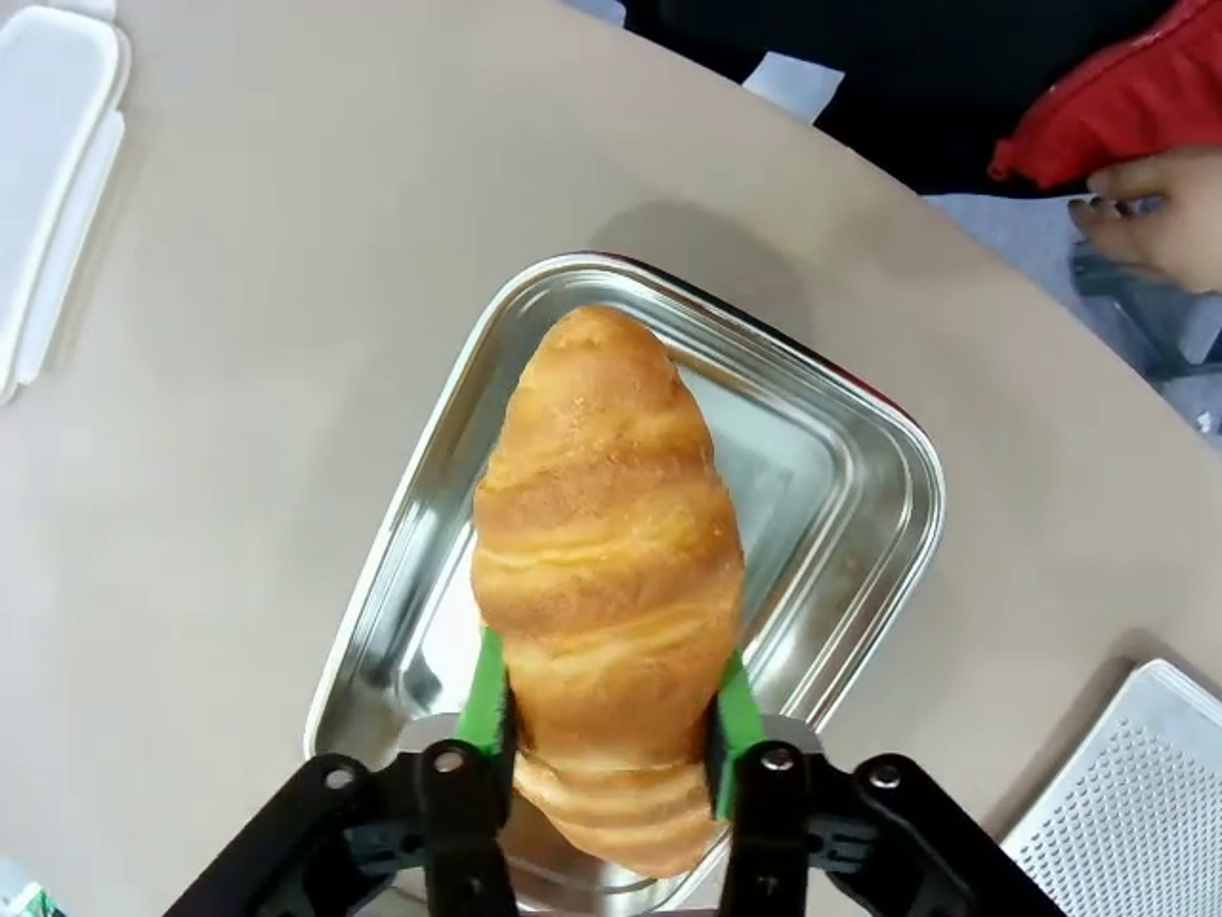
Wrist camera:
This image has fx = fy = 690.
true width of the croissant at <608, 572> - 5.0 cm
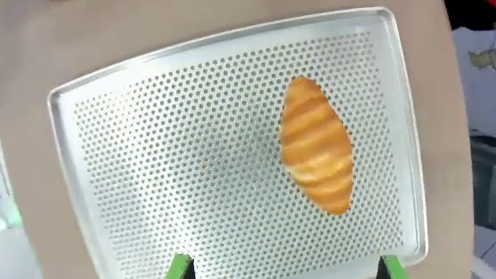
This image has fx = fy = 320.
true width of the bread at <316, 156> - 6.9 cm
